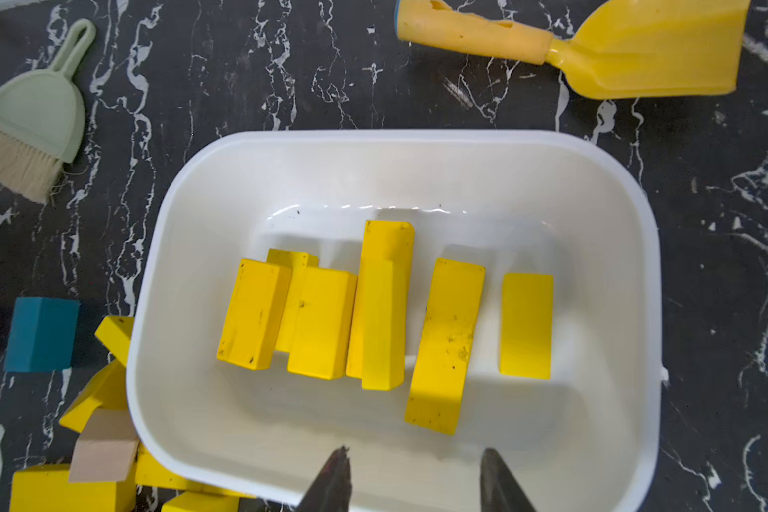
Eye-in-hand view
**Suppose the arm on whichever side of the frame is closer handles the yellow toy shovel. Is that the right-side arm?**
yes

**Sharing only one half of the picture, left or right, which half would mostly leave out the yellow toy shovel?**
left

